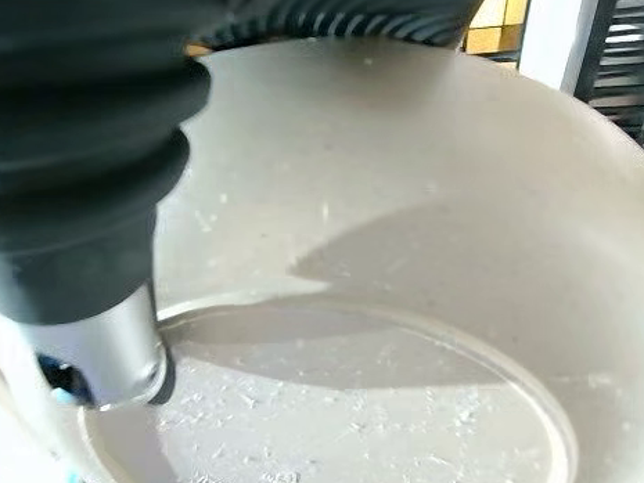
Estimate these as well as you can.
the surface at (176,175) or the surface at (619,253) farther away = The surface at (619,253)
depth excess of the surface at (607,166) over the surface at (348,116) = 24 mm
deeper object, the surface at (254,152) vs the surface at (285,478) = The surface at (285,478)
the surface at (295,428) depth value = 142 mm
measured distance the surface at (348,116) to the surface at (254,152) = 23 mm
